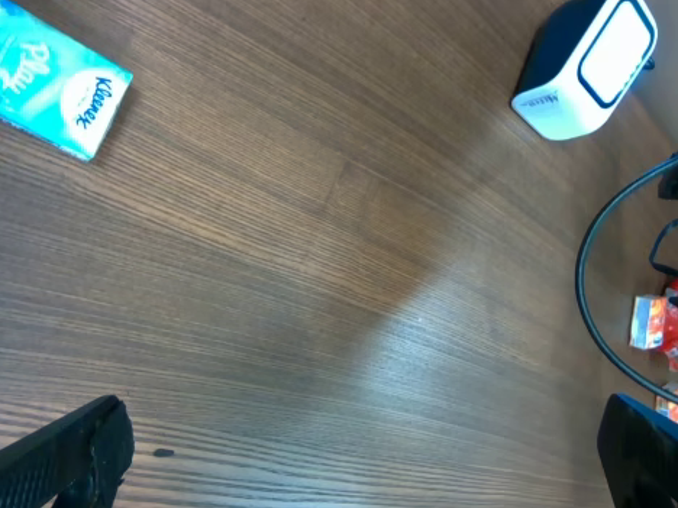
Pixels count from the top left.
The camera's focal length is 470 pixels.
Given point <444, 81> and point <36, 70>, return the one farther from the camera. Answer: point <444, 81>
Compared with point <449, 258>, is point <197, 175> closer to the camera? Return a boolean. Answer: True
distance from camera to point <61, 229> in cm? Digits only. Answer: 27.3
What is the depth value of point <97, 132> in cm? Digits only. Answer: 25.4
